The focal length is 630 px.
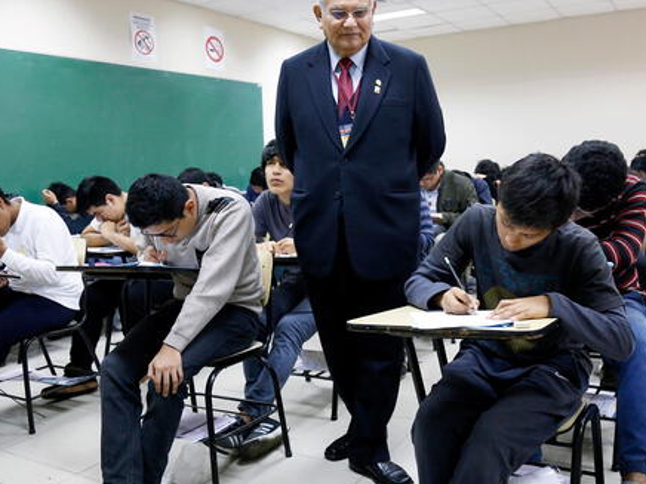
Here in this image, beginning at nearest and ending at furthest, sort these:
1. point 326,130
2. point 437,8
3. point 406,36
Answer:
point 326,130 → point 437,8 → point 406,36

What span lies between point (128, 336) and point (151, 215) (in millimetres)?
425

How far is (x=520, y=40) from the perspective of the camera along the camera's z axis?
339 inches

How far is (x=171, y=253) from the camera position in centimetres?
223

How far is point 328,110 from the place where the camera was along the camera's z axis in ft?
6.34

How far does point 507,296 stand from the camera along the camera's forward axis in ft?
5.02

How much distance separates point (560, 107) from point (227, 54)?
14.9 feet

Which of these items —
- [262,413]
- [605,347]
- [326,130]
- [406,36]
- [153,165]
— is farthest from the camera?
[406,36]

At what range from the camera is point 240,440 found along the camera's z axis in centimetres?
233

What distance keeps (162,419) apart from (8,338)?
1055 millimetres

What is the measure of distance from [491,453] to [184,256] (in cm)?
130

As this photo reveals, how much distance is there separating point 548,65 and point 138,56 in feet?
17.9

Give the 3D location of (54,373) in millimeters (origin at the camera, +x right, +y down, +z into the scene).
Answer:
(-1399, 688, 3350)

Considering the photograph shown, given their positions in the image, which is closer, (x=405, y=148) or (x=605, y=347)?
(x=605, y=347)

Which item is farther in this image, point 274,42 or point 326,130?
point 274,42

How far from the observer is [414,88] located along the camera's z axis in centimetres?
194

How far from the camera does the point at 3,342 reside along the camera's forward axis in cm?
265

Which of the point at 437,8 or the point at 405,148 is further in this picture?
the point at 437,8

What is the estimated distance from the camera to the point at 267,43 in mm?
7861

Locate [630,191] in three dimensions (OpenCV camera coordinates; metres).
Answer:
(1.04, -0.17, 2.06)

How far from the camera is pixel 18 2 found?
5138mm

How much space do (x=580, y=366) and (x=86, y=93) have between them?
5.20 metres

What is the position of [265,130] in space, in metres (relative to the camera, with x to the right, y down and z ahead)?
(-0.69, -1.36, 7.73)
